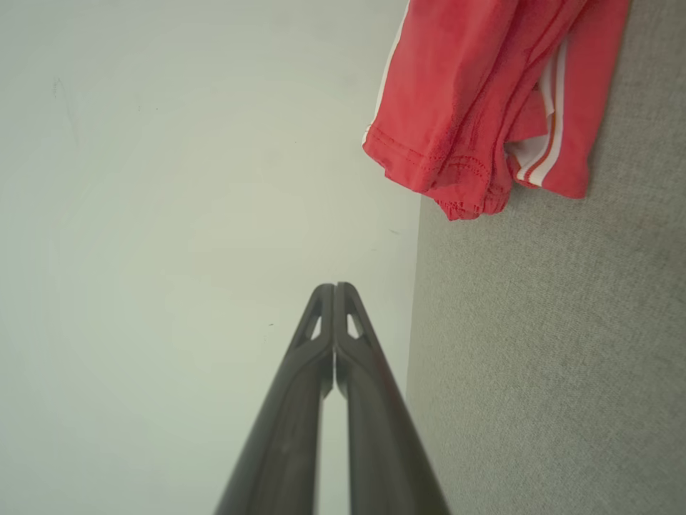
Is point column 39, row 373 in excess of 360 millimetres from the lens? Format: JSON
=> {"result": true}
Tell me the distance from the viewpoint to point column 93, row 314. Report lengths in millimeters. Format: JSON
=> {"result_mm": 673}
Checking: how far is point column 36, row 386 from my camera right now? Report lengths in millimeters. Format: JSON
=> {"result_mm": 669}
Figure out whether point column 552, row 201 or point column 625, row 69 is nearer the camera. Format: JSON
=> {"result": "point column 625, row 69"}
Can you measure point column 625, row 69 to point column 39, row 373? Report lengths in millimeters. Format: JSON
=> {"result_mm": 934}
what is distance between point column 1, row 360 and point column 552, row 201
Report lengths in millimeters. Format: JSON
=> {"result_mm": 925}
